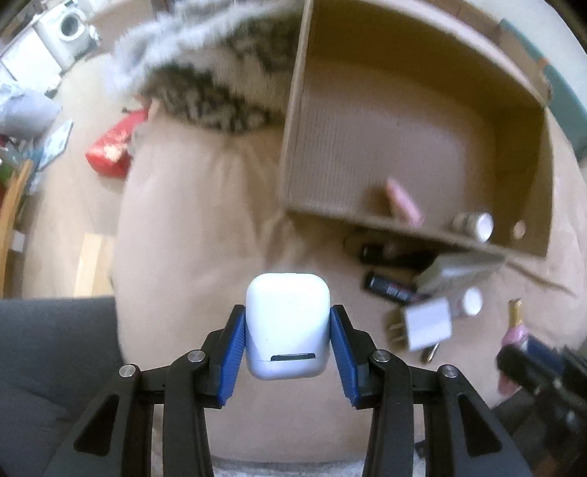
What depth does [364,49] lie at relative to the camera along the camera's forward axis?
0.580ft

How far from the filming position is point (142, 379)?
60 millimetres

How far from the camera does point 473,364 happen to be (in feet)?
0.614

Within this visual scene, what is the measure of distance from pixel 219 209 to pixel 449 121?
0.930 feet

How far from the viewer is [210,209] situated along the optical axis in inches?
8.37

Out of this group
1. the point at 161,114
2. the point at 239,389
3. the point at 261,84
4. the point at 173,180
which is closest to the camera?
the point at 239,389

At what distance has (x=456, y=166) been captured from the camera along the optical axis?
0.225 meters

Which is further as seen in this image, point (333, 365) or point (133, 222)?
point (133, 222)

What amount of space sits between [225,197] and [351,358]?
185 millimetres

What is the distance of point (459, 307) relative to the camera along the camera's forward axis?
0.170m

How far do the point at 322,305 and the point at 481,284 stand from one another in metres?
0.240

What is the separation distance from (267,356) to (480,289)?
261 mm

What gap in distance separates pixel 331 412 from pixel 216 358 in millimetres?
164

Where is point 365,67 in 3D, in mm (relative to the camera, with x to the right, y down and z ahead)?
(82, -193, 208)

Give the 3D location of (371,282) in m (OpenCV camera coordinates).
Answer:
(0.069, 0.038, 0.201)

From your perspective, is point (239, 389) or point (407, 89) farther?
point (407, 89)

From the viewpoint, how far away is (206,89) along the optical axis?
20.3 cm

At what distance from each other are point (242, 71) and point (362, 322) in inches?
10.32

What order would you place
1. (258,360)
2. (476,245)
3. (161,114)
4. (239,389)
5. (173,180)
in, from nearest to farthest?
(258,360) → (476,245) → (239,389) → (173,180) → (161,114)

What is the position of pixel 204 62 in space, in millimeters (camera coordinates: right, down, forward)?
(-88, -178, 178)

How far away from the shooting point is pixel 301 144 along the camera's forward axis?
22.1 centimetres

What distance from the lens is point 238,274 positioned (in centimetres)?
19.9

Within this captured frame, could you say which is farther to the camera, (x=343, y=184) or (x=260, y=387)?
(x=343, y=184)
